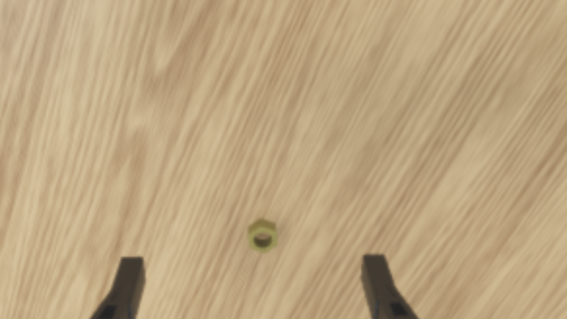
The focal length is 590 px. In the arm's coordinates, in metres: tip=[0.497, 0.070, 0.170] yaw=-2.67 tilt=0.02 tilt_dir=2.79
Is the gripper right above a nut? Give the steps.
Nut: pixel (266, 242)
Spot straight below the gripper: (250, 144)
Gap right in the picture ~ 0.007 m
Gap up in the picture ~ -0.047 m
Picture right, in the arm's axes = (cos(yaw), sin(yaw)) = (cos(-2.67), sin(-2.67)) = (-0.891, -0.454)
Picture up, in the arm's axes = (-sin(yaw), cos(yaw)) = (0.454, -0.891)
Move = gap right * picture right + gap up * picture up = 0.007 * (-0.891, -0.454) + (-0.047) * (0.454, -0.891) = (-0.028, 0.039) m
New position = tip + move = (0.497, 0.070) + (-0.028, 0.039) = (0.469, 0.109) m
Length of the move = sqrt((-0.028)**2 + 0.039**2) = 0.048 m
Lined up (within 0.02 m)? 0.048 >= 0.02, so no
